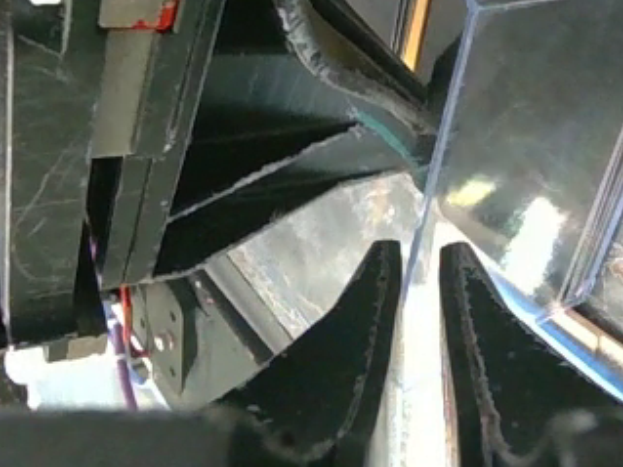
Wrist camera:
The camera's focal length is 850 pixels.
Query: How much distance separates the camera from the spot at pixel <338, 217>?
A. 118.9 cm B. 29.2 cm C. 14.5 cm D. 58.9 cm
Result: B
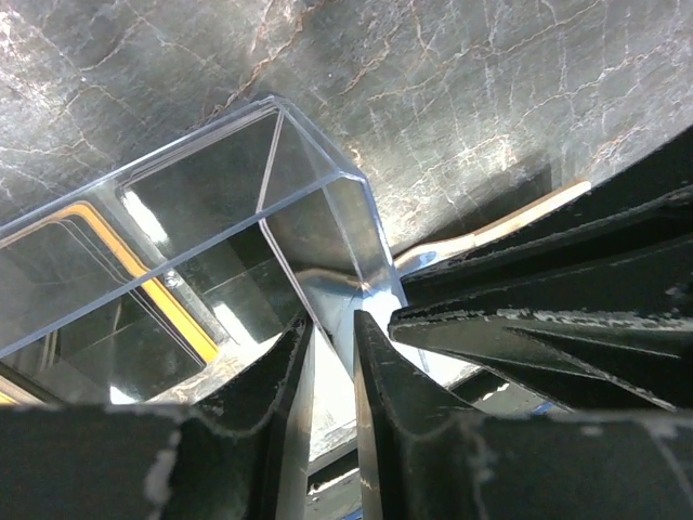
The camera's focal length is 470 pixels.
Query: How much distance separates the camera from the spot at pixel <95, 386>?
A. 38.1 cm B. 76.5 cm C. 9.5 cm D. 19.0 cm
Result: D
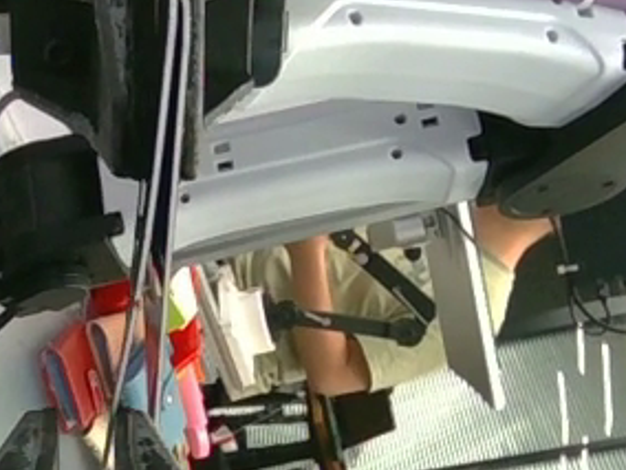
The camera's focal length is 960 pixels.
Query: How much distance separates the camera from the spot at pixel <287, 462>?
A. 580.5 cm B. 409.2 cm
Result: B
